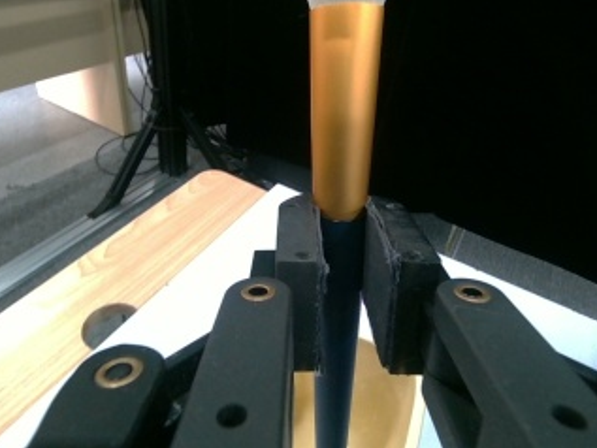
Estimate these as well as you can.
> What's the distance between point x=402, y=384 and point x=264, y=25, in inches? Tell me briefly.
The distance separating point x=402, y=384 and point x=264, y=25 is roughly 44.3 inches.
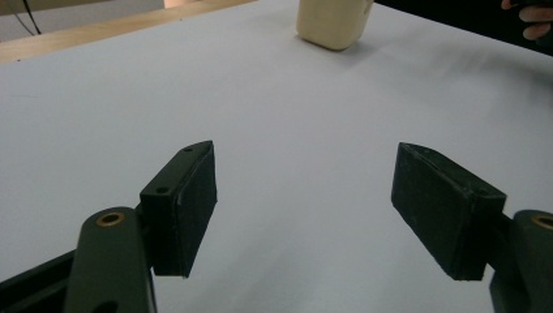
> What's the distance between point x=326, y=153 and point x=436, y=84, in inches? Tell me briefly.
The distance separating point x=326, y=153 and point x=436, y=84 is roughly 8.7 inches.
